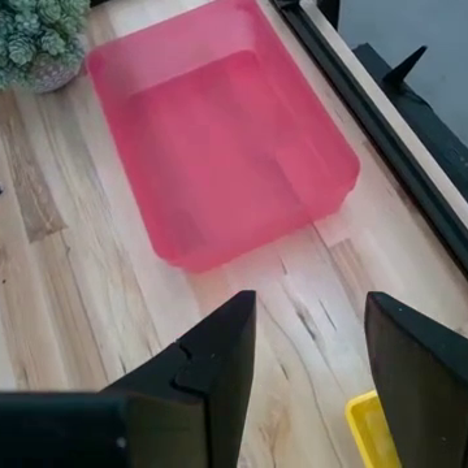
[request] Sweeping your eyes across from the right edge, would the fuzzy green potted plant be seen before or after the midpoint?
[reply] After
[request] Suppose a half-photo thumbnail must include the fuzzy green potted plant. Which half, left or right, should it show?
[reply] Left
